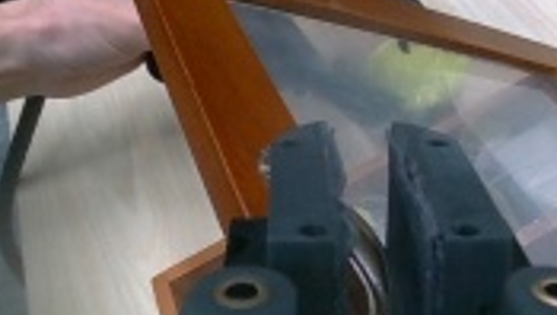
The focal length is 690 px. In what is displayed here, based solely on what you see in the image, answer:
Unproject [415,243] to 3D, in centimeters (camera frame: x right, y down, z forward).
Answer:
(1.7, 1.1, 8.5)

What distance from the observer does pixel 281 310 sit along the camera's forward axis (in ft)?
0.225

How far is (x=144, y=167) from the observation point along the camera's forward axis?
1.405 feet

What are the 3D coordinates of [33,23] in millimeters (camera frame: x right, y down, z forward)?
(-117, -64, 333)

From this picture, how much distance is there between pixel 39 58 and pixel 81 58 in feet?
0.070

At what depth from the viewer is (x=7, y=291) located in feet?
4.783

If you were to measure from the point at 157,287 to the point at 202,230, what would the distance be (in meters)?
0.084

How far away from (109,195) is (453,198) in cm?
36.0

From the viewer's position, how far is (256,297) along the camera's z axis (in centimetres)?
7.1

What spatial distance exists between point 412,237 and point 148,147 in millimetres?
365

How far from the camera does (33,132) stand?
481 mm

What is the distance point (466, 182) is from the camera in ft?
0.288

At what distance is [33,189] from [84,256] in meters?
0.079

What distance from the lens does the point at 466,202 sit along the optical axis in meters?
0.084

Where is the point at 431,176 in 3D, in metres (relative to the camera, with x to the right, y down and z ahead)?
(0.020, 0.002, 0.090)

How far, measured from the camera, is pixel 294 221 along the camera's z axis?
8.3 centimetres

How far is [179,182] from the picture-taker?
0.409 meters
